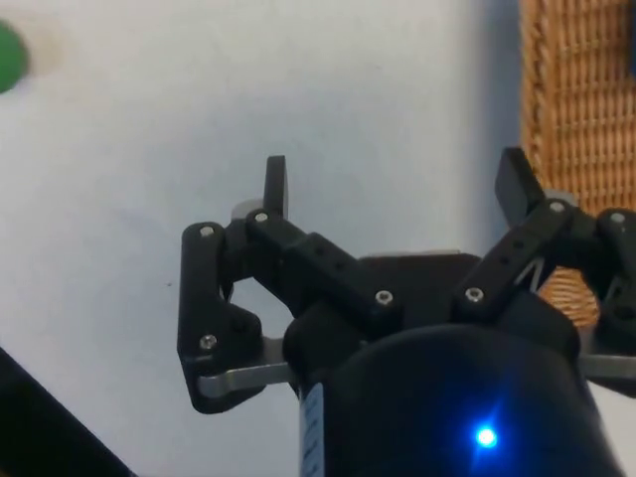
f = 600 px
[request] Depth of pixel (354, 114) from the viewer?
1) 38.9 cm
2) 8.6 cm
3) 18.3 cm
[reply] 1
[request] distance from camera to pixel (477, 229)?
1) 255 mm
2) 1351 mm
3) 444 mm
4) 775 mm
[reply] 3
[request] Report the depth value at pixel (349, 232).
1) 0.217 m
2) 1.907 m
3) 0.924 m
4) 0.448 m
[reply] 4
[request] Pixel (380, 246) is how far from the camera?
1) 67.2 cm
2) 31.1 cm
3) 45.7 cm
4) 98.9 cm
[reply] 3
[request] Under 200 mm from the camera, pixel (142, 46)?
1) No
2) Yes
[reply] 1
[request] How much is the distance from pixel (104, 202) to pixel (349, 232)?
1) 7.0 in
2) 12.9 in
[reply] 1
